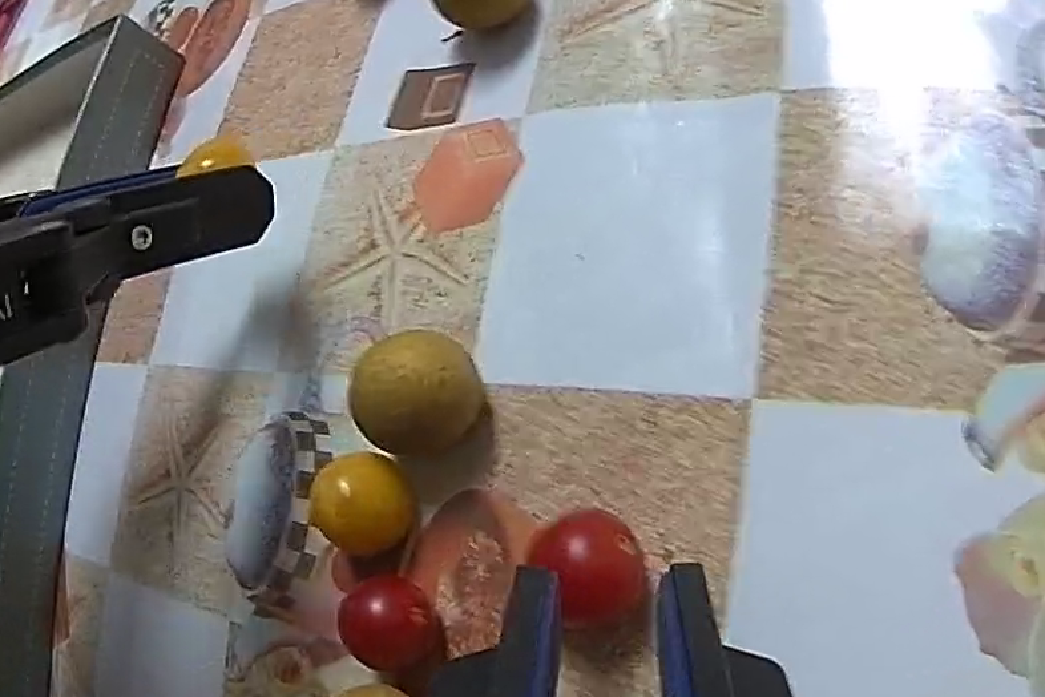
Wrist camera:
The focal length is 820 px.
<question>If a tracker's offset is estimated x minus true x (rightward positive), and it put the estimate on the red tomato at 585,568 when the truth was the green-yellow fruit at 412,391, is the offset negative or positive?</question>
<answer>positive</answer>
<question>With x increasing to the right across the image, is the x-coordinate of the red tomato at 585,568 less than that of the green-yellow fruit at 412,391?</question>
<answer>no</answer>
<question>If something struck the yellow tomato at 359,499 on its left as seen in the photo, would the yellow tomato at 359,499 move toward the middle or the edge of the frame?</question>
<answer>the middle</answer>
